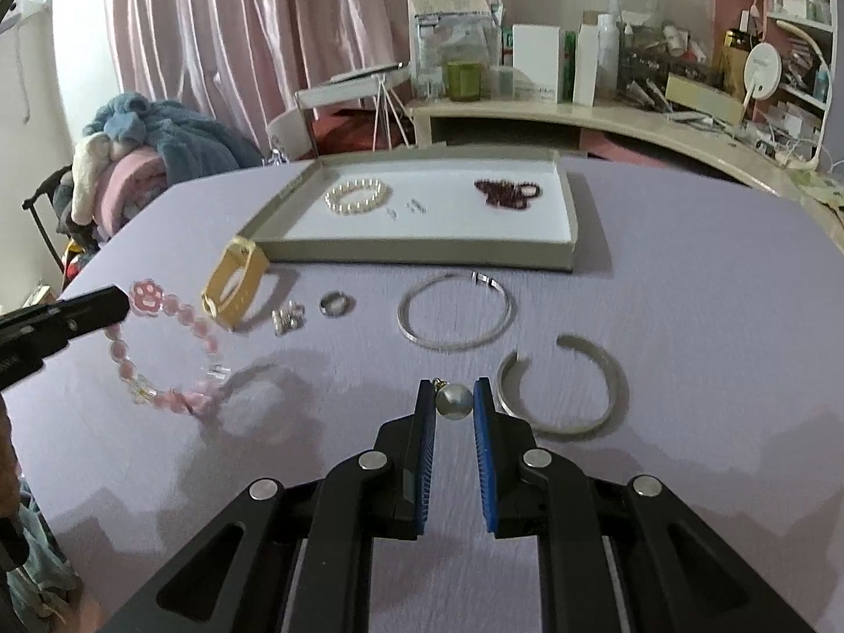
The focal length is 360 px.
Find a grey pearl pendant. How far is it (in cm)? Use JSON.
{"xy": [453, 401], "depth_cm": 12.3}
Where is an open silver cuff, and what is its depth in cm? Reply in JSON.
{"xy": [563, 387], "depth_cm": 18.9}
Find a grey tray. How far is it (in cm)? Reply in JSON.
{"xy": [563, 255], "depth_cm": 24.4}
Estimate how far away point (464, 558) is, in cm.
12.7
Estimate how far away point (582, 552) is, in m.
0.048
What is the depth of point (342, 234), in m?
0.319
